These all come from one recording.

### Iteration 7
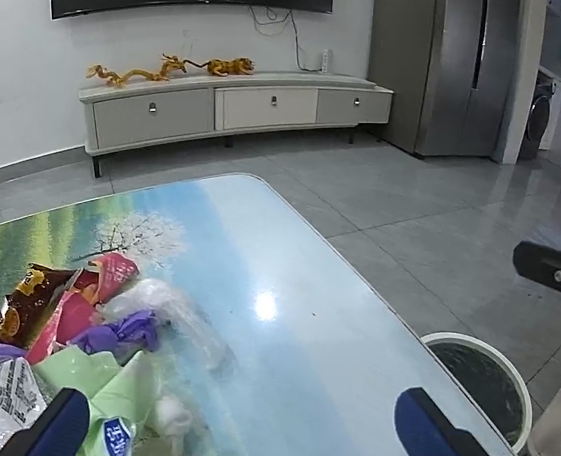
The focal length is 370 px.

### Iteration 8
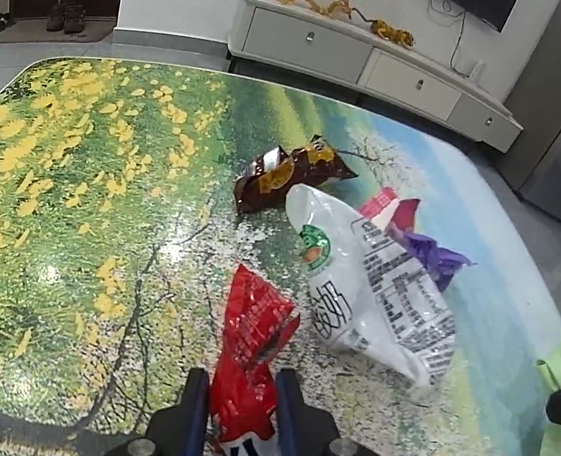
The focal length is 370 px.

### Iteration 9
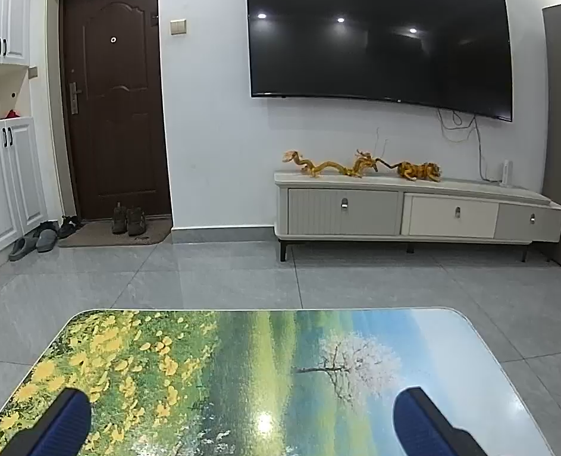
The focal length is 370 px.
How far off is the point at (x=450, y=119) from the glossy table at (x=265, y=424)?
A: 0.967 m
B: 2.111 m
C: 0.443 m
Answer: B
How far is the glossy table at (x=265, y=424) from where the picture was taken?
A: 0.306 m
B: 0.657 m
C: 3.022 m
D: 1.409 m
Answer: A
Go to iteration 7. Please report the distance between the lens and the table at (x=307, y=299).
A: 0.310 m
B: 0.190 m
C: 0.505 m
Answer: A
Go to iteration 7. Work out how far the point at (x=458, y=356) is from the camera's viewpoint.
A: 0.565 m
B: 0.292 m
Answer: A
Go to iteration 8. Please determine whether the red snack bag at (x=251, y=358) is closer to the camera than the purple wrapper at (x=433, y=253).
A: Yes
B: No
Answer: A
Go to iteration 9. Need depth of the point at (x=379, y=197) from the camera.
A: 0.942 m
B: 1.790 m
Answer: B
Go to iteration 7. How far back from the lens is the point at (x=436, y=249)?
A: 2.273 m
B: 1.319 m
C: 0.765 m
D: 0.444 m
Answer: B
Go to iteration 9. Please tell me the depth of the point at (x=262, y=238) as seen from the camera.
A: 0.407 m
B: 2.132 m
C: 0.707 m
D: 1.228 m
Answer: B
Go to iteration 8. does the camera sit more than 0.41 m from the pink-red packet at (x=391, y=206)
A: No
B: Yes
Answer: A
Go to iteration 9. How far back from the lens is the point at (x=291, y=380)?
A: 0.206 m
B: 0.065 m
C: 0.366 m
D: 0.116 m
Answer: C
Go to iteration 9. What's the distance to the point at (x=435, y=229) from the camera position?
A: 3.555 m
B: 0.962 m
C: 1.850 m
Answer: C
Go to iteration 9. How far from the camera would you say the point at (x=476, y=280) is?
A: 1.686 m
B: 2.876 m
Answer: A
